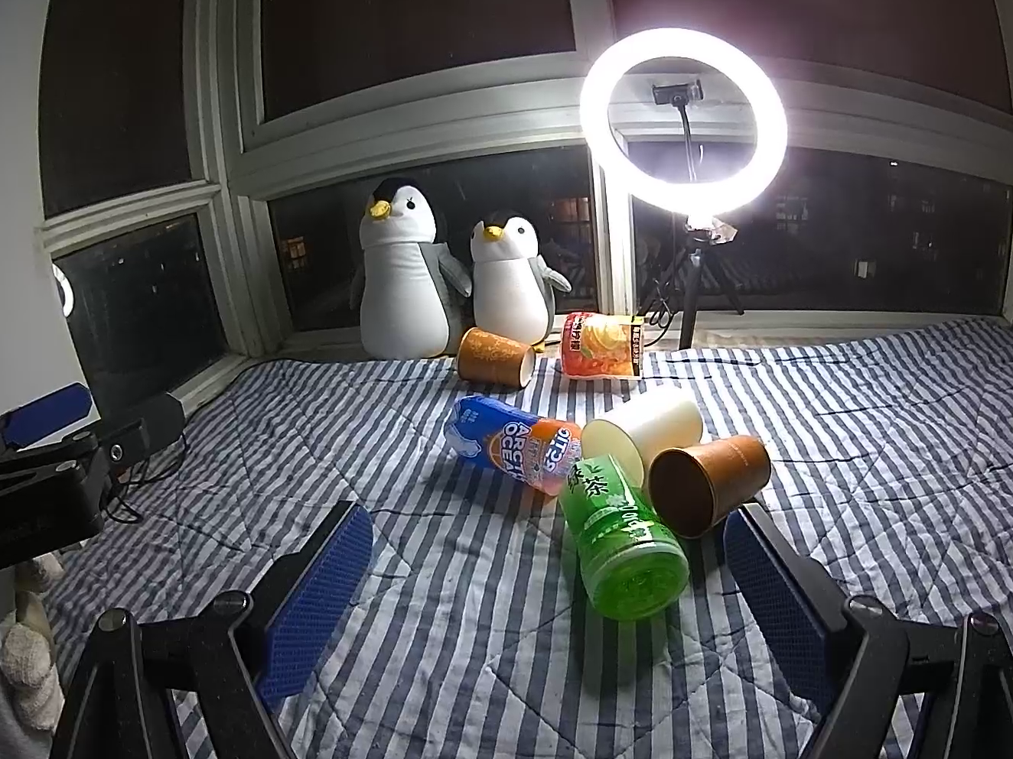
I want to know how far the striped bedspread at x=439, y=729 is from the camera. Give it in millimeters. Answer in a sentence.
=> The camera is separated from the striped bedspread at x=439, y=729 by 217 millimeters.
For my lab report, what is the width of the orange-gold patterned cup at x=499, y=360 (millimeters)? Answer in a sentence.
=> The estimated width of the orange-gold patterned cup at x=499, y=360 is 61 millimeters.
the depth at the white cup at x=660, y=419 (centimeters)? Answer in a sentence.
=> The white cup at x=660, y=419 sits 40.1 centimeters from the camera.
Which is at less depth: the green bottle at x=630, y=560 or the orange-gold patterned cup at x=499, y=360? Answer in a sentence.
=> Of the green bottle at x=630, y=560 and the orange-gold patterned cup at x=499, y=360, the lower depth value goes to the green bottle.
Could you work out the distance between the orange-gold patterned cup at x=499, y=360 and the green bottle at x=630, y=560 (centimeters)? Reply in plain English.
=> Straight-line distance, the orange-gold patterned cup at x=499, y=360 to the green bottle at x=630, y=560: 37.2 centimeters.
